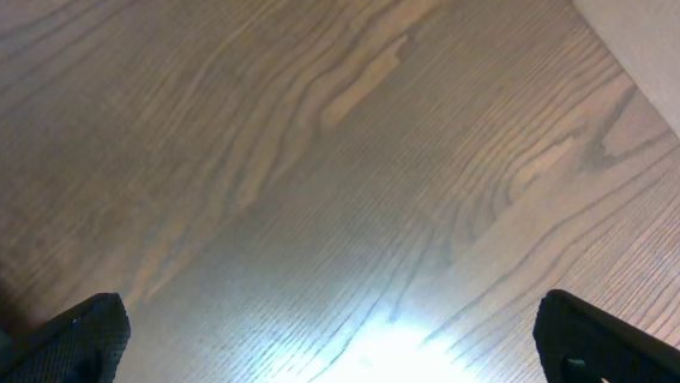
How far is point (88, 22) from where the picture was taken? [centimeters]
33.0 centimeters
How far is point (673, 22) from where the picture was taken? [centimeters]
40.1 centimeters
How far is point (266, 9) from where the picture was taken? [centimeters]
35.2 centimeters
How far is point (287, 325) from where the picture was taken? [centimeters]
37.2 centimeters
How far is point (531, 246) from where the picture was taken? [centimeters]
40.3 centimeters
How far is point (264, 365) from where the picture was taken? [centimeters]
37.1 centimeters
